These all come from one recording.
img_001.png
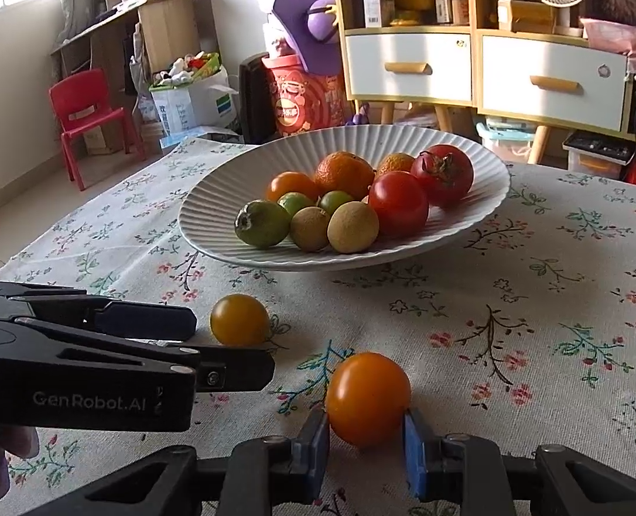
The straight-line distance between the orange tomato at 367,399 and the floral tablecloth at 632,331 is 148 mm.
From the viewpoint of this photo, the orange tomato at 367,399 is 129 mm away.
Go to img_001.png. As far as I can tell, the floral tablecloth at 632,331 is 173 mm from the camera.
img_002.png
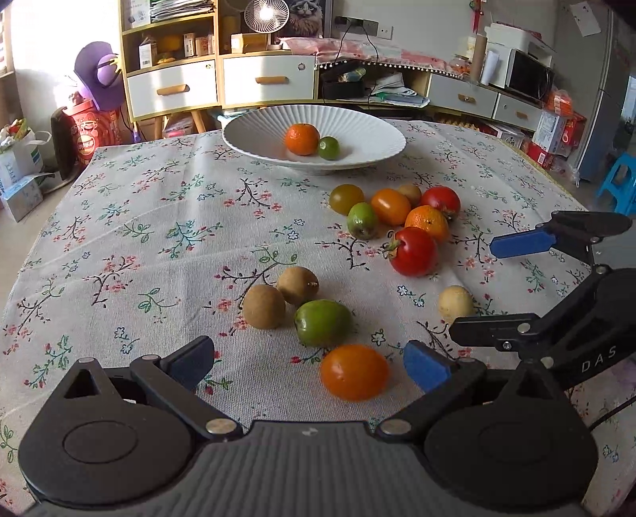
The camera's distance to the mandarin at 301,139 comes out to 311 mm.
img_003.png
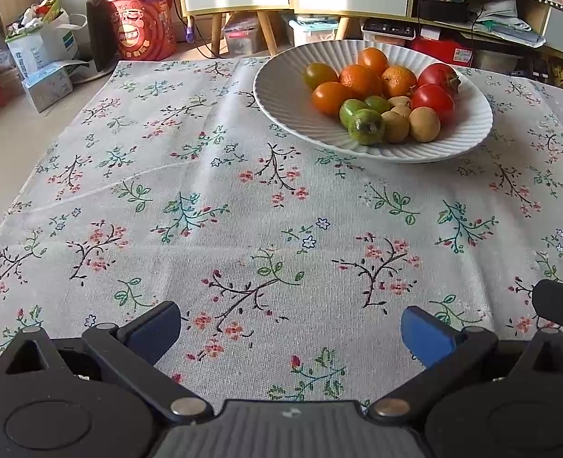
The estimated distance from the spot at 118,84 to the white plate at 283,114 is 274 mm.
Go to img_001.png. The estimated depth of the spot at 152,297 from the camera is 272 mm.
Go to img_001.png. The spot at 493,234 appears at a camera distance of 267 mm.
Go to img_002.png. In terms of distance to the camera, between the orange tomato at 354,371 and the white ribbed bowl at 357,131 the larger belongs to the white ribbed bowl.
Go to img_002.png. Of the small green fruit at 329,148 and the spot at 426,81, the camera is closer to the small green fruit at 329,148.
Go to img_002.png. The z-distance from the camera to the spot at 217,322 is 179 mm.
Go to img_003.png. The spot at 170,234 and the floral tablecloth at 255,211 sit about 62 mm from each other.
